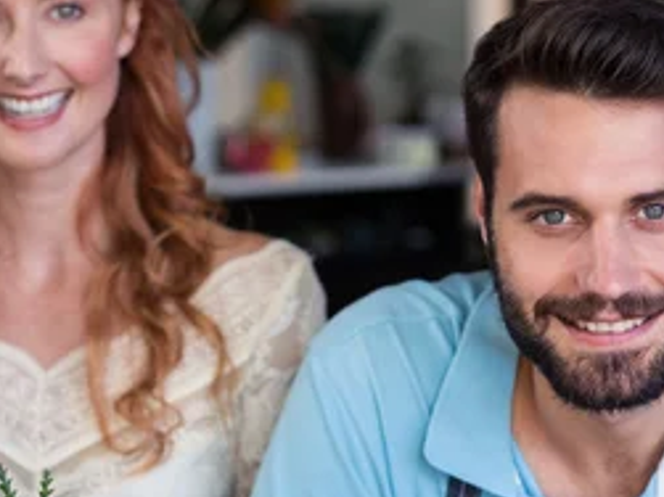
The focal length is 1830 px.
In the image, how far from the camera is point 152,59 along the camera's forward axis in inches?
81.6

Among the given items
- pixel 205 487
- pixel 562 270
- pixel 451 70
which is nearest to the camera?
pixel 562 270

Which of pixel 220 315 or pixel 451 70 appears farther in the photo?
pixel 451 70

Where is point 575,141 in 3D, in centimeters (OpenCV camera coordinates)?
(21, -9, 156)

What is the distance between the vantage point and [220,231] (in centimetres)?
208

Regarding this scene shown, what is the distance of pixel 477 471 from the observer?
170 cm

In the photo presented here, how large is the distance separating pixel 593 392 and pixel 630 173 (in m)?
0.19

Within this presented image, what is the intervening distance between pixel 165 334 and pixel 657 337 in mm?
603

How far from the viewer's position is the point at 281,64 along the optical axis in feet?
33.1

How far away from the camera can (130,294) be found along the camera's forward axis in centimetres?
201

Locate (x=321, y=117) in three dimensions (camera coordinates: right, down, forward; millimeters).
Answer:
(-44, -551, 7756)

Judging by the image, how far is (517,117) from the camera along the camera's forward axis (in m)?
1.59

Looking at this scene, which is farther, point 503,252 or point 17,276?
point 17,276

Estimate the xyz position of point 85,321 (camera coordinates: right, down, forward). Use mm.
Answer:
(-270, 80, 2019)

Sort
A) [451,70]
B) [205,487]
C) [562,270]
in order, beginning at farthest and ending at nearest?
1. [451,70]
2. [205,487]
3. [562,270]

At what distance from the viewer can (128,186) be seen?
2066 mm

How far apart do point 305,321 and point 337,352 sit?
209 millimetres

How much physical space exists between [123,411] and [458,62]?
24.3ft

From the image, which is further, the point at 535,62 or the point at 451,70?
the point at 451,70

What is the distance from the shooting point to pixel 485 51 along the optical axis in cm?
164

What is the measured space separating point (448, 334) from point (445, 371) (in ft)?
0.15

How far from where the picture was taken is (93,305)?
2014 mm
